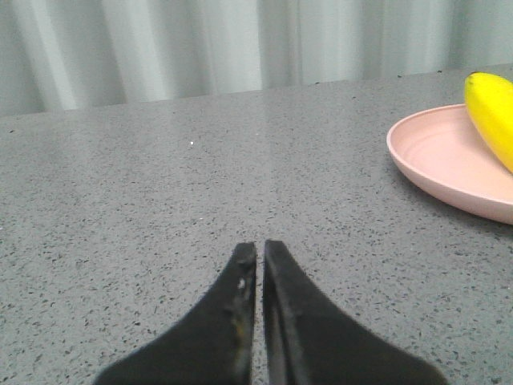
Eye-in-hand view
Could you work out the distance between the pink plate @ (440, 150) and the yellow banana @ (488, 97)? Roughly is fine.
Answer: 6 cm
